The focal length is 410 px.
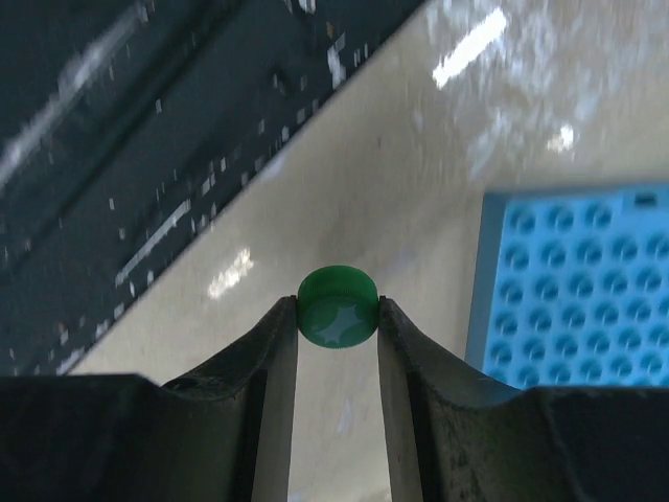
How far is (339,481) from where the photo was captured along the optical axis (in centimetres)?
23.6

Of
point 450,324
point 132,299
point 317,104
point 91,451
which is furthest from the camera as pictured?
point 450,324

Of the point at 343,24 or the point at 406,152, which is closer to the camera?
the point at 343,24

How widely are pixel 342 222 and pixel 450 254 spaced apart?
0.166 feet

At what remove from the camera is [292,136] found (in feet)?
0.50

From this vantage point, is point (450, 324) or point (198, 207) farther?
point (450, 324)

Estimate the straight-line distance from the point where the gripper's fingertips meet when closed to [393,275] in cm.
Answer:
4.2

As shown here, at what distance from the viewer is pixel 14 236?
0.497ft

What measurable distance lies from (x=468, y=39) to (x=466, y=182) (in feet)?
0.17

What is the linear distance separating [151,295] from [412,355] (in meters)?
0.13

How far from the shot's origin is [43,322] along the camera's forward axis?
0.17 m

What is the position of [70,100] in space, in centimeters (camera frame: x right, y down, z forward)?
(-9.0, -5.2, 13.4)

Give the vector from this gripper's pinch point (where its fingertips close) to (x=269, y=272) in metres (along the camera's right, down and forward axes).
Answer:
(-0.030, -0.011, 0.026)

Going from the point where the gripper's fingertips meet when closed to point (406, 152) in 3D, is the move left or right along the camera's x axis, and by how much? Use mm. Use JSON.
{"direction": "right", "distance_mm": 26}

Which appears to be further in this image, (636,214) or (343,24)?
(636,214)

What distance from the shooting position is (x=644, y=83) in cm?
16.0

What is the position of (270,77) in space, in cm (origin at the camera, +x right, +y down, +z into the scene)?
(-2.5, -6.2, 14.1)

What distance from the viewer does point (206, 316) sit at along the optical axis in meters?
0.18

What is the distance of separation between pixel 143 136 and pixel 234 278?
6.5 cm

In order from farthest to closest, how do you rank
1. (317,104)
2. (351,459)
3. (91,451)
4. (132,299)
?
(351,459), (132,299), (317,104), (91,451)

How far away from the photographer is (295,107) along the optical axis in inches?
5.78

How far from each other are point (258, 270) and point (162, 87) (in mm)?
77

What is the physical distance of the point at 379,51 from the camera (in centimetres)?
14.4

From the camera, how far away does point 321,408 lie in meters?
0.21

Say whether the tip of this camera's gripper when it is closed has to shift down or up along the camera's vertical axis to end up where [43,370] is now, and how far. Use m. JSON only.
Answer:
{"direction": "down", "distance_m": 0.032}

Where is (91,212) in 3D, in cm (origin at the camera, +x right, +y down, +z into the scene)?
(-9.4, -1.7, 15.2)

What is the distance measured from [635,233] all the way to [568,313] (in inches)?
1.65
